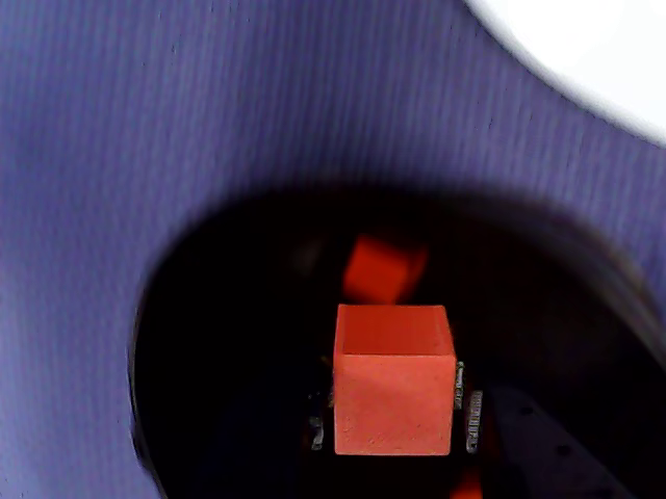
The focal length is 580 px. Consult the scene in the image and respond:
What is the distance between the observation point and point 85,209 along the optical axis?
201 millimetres

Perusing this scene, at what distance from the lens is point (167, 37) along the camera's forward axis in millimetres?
185

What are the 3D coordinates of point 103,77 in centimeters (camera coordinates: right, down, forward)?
(-10.5, -6.5, 18.9)

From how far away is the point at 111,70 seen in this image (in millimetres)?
188

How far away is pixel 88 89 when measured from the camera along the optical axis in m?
0.190

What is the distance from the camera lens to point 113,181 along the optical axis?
0.654 ft

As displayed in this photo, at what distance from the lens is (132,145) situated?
19.5cm

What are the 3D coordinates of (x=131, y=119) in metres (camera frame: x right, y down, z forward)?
(-0.092, -0.048, 0.193)

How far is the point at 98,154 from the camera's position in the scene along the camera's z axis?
0.197 meters

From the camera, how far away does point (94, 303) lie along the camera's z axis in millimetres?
209

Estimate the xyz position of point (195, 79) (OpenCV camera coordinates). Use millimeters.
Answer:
(-65, -60, 189)

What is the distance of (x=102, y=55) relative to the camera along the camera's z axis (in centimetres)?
18.6
